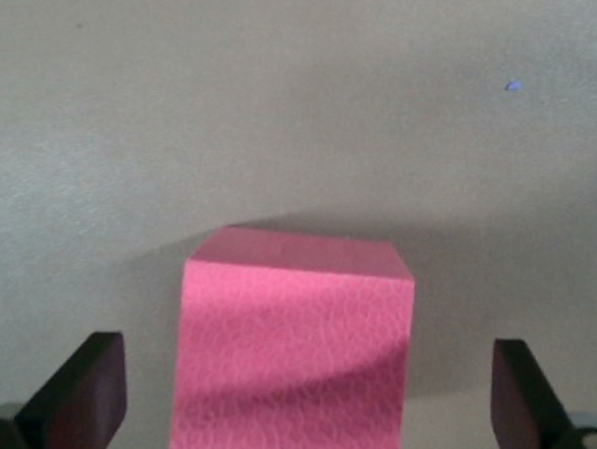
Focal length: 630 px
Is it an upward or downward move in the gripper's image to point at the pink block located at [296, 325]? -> up
